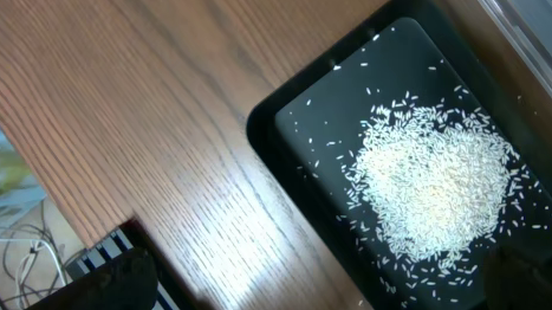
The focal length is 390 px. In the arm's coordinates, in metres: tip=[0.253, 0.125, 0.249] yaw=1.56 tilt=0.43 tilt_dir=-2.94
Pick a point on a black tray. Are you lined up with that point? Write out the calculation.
Black tray: pixel (414, 53)
Spot straight below the gripper: (342, 156)
Offset right in the image: about 0.064 m
Offset up in the image: about 0.093 m
Image right, in the arm's axes = (cos(yaw), sin(yaw)) = (cos(1.56), sin(1.56)) = (0.011, 1.000)
Image up, in the arm's axes = (-sin(yaw), cos(yaw)) = (-1.000, 0.011)
Move = offset right * image right + offset up * image up = 0.064 * (0.011, 1.000) + 0.093 * (-1.000, 0.011) = (-0.092, 0.065) m
New position = tip + move = (0.253, 0.125) + (-0.092, 0.065) = (0.161, 0.190) m
Length of the move = sqrt((-0.092)^2 + 0.065^2) = 0.113 m
Lined up (within 0.02 m)? 0.113 >= 0.02, so no
